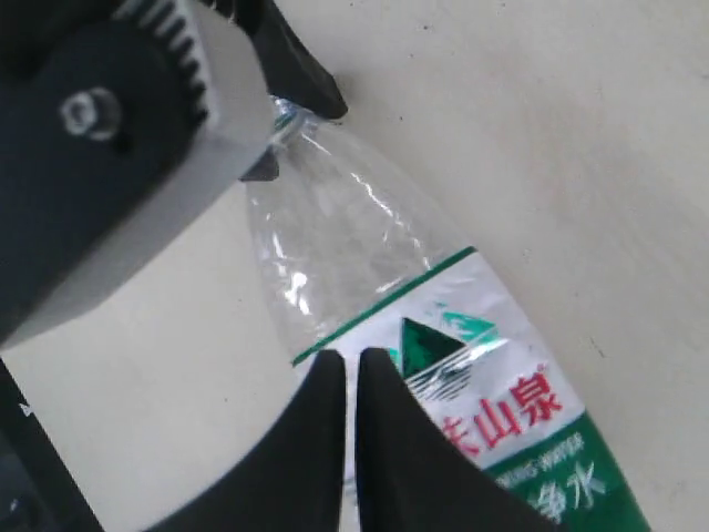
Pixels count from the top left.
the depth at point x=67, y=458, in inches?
12.4 in
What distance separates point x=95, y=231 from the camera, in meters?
0.081 m
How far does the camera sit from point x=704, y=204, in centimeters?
17.1 cm
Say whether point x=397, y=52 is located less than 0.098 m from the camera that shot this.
no
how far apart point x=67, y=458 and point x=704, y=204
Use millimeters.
337 mm
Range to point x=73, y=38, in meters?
0.074 m
